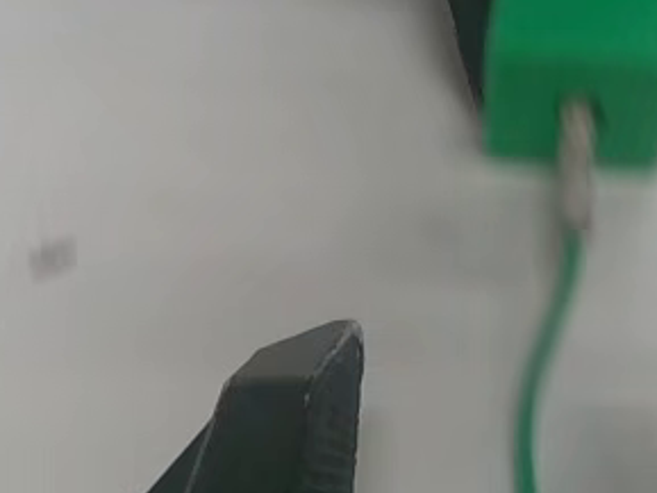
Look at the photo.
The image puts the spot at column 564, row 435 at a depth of 11.8 centimetres.
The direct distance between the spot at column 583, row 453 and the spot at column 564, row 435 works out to 0.3 centimetres.
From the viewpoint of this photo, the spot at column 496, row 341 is 12.7 centimetres away.
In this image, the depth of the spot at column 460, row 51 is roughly 14.8 centimetres.
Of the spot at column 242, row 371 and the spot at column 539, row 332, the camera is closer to the spot at column 242, row 371.
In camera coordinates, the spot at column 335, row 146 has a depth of 14.8 centimetres.
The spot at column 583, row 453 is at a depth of 11.6 centimetres.
